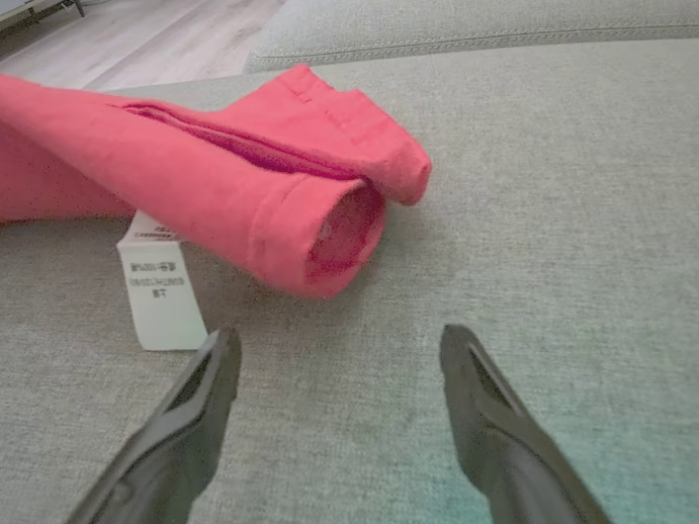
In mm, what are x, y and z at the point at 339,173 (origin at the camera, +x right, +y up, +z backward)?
(-3, 28, -160)

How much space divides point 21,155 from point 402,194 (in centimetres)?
13.8

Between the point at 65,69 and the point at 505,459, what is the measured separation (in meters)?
2.275

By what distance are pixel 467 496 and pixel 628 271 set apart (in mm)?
87

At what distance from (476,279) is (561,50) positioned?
23.2 cm

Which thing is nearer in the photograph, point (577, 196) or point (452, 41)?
point (577, 196)

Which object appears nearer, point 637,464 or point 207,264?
point 637,464

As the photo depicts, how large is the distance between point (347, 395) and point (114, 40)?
8.069ft

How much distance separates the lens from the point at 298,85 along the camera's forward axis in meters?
0.255

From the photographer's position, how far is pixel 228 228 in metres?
0.132

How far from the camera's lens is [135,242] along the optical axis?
143 millimetres

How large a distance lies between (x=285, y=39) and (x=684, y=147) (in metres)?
0.444

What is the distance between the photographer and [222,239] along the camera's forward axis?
0.437 feet

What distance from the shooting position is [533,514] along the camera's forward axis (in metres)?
0.064

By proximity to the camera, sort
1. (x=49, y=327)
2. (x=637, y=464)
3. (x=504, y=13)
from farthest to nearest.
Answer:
(x=504, y=13) > (x=49, y=327) > (x=637, y=464)

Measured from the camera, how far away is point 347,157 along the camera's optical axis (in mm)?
159

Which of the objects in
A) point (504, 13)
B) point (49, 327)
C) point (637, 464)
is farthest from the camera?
point (504, 13)

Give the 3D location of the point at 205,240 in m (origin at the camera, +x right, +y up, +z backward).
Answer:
(-0.039, 0.006, -0.136)

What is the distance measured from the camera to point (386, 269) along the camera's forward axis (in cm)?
16.4

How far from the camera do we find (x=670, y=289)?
5.71 inches

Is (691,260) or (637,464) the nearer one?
(637,464)

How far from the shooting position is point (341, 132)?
0.196 m

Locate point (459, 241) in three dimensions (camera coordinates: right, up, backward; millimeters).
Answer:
(37, 7, -171)
